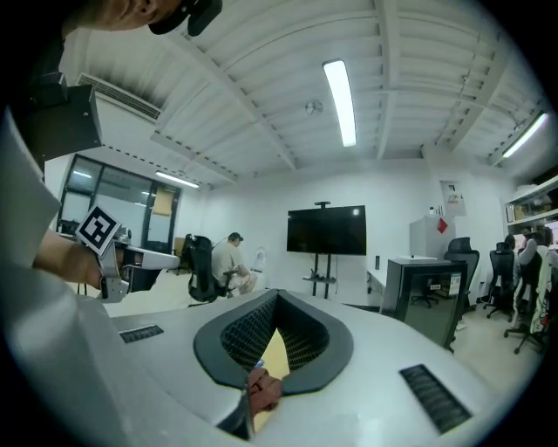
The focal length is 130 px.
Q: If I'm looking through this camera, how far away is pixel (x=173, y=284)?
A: Pixel (x=173, y=284) sits about 3.53 m away.
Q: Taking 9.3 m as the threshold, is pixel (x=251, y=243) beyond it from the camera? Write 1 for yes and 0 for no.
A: 0
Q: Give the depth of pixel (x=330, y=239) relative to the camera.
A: Depth: 2.69 m.
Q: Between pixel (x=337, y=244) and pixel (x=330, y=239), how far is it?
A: Best guess: 0.19 m.
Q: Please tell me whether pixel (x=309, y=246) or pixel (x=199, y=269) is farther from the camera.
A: Pixel (x=309, y=246) is the more distant one.
